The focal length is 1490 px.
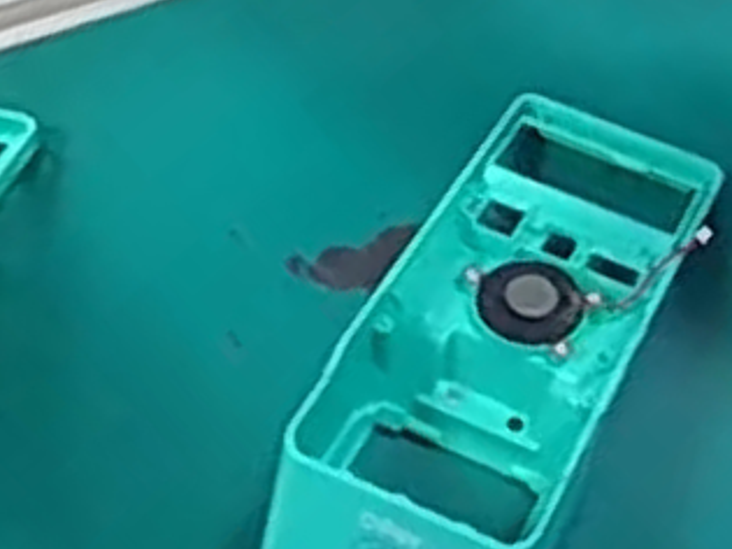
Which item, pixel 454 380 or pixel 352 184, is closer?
pixel 454 380

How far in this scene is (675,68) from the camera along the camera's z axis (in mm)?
540

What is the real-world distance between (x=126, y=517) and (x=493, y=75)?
0.201 m

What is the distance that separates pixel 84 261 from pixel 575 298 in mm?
176

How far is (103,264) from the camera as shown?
21.42 inches

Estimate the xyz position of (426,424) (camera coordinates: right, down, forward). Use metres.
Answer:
(0.020, 0.048, 0.487)

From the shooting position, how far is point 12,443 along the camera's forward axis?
52.6cm

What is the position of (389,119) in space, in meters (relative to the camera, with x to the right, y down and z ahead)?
(0.009, -0.057, 0.552)

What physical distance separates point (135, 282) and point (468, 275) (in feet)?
0.408

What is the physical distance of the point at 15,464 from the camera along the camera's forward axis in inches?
20.65

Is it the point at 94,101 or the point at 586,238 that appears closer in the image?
the point at 586,238

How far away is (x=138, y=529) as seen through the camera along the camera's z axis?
51.7 centimetres

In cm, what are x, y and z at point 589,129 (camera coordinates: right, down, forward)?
(7.9, -5.2, 52.5)

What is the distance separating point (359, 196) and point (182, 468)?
0.372 feet

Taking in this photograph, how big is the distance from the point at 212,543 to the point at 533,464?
113 mm

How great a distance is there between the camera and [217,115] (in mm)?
557

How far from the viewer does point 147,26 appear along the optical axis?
572 millimetres

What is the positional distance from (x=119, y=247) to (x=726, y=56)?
0.230 metres

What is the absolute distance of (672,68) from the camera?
54.0 cm

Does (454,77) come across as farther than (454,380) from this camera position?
Yes

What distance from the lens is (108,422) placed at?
0.530 m
